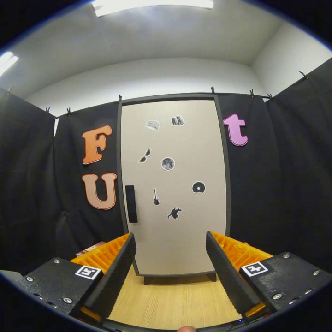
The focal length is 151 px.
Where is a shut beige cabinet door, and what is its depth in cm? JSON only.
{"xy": [176, 184], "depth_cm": 48.8}
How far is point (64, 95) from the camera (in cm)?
111.7
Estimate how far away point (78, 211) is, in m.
1.014
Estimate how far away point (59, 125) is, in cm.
100.1
